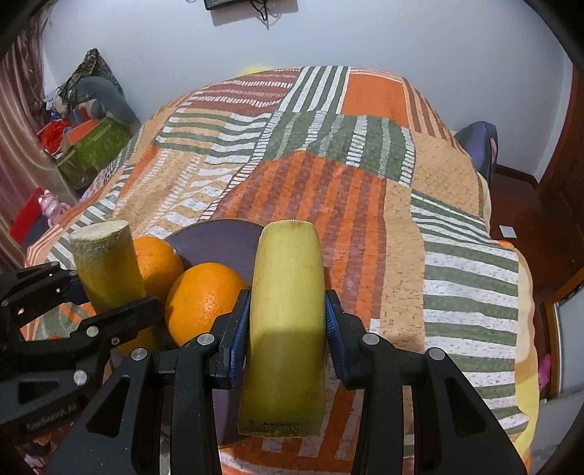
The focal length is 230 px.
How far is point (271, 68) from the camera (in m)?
0.886
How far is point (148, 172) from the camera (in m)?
0.293
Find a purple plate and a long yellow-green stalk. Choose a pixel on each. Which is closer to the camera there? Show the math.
Purple plate: pixel (228, 243), depth ≈ 18.6 cm
Long yellow-green stalk: pixel (283, 395), depth ≈ 7.2 cm
Depths: 7.2 < 18.6
Closer: long yellow-green stalk
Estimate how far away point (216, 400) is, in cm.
12.4
